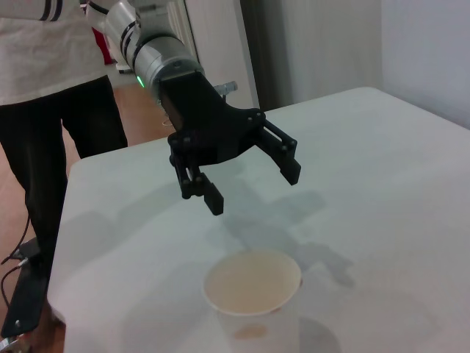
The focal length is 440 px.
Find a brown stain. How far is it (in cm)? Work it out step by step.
Pixel: (253, 331)
Endpoints: (235, 333), (267, 330)
Size in the image = sqrt((267 - 235)^2 + (333 - 330)^2) = 32 px
Physical size: about 2.3 cm
Depth = focal length * physical size / size in the image = 440 * 2.3 / 32 = 31.6 cm
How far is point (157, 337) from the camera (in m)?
0.436
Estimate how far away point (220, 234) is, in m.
0.567
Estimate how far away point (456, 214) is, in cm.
52.6
